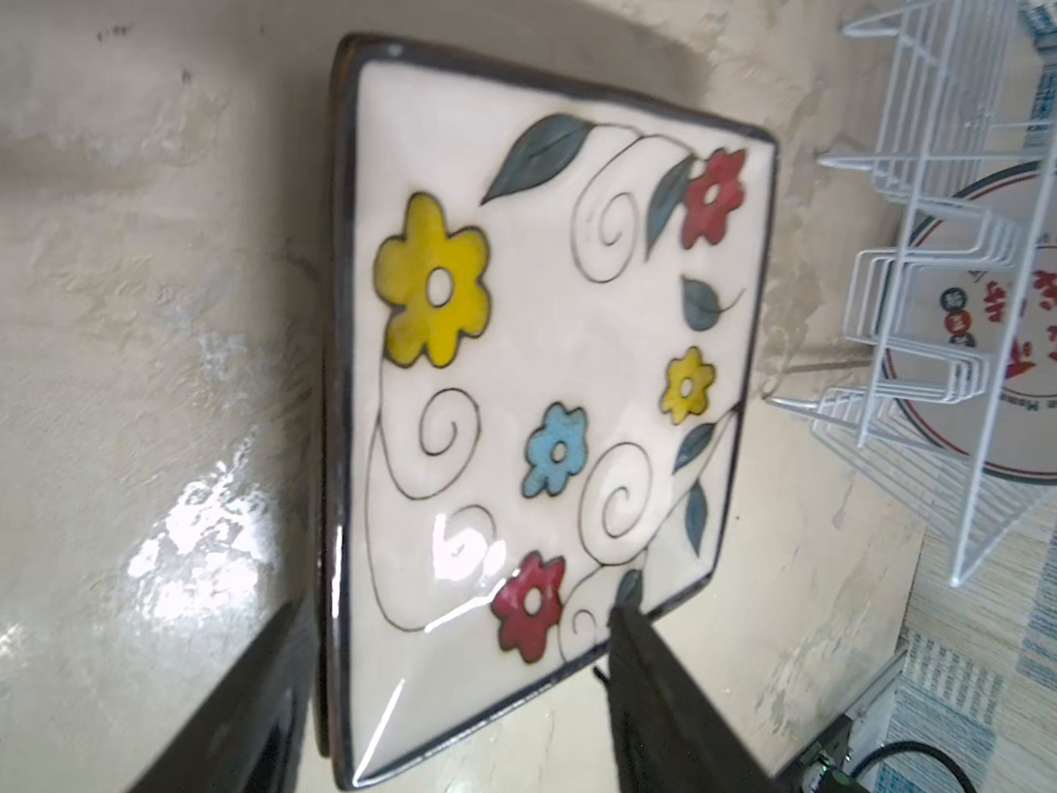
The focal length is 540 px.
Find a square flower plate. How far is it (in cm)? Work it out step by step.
Position in the image: (552, 213)
Edges: (537, 693), (555, 76)
Apparent span = √((555 - 537)² + (693 - 76)²) = 617 px
Real span ≈ 21.3 cm
Distance from the camera = focal length × real span / apparent span = 540 × 21.3 / 617 = 18.6 cm
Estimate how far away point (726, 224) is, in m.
0.236
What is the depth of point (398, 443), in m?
0.160
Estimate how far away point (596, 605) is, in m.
0.234
